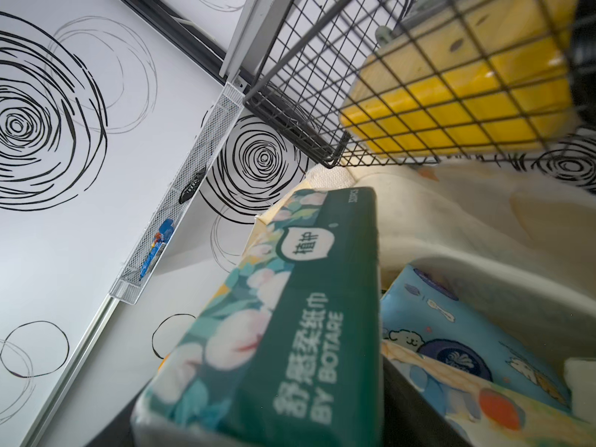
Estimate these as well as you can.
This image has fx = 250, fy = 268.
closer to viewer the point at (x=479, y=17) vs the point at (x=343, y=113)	the point at (x=479, y=17)
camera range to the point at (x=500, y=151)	10 centimetres
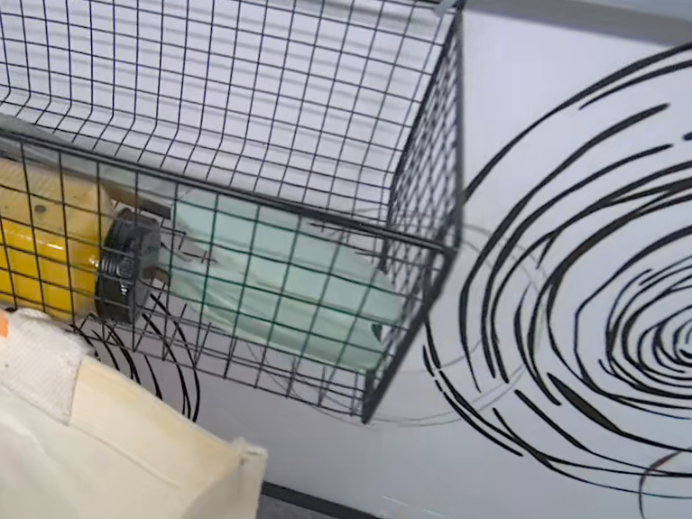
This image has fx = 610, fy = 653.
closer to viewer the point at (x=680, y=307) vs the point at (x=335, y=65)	the point at (x=335, y=65)
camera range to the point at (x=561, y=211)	41 centimetres
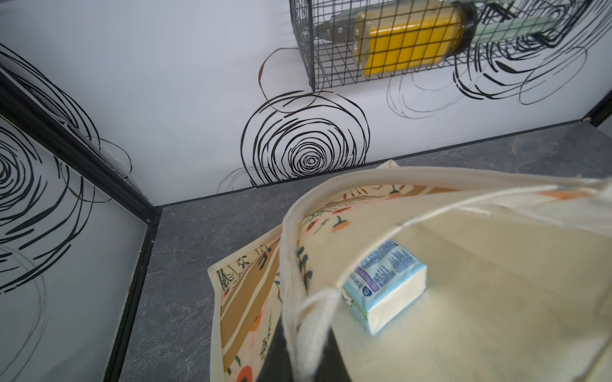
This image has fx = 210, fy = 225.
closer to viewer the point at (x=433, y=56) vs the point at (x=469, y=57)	the point at (x=433, y=56)
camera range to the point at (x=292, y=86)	41 centimetres
